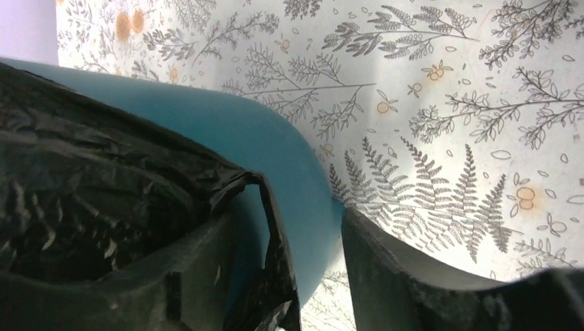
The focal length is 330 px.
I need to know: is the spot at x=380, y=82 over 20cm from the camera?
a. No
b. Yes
b
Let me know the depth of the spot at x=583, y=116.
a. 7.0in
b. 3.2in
a
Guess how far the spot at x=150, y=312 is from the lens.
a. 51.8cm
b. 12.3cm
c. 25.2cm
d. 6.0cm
d
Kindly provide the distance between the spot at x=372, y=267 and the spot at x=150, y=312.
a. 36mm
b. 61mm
b
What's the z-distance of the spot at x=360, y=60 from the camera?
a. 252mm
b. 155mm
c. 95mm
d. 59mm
a
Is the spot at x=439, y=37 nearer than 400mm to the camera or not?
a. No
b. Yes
b
